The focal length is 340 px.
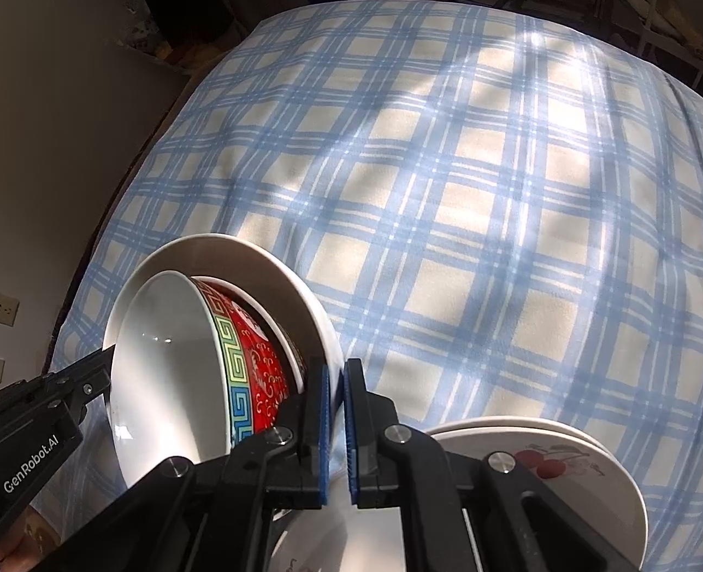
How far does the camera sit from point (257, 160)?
221mm

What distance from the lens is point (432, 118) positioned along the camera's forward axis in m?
0.20

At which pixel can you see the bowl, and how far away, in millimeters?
[172, 367], 145 millimeters

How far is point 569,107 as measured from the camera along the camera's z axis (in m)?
0.18

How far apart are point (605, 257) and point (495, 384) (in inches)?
3.57

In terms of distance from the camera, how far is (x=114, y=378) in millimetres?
136

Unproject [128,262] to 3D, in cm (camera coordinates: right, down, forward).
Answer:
(-19.4, -2.0, 24.8)

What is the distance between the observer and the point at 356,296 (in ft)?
0.57

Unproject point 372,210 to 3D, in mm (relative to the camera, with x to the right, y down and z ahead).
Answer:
(12, -42, 185)

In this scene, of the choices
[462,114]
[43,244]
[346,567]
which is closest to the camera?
[346,567]

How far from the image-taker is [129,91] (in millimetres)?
733

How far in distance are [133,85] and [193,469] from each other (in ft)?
3.70

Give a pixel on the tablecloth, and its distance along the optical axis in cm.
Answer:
[467,192], 17.6 cm

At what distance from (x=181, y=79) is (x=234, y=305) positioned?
115.6 cm

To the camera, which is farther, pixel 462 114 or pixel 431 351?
pixel 462 114

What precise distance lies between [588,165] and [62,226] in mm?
1150

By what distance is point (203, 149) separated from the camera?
0.26 meters

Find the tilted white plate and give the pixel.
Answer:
[287,296]

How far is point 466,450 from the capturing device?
120mm

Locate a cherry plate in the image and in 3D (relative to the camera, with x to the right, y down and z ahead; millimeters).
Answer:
(346, 537), at (0, 125, 134)
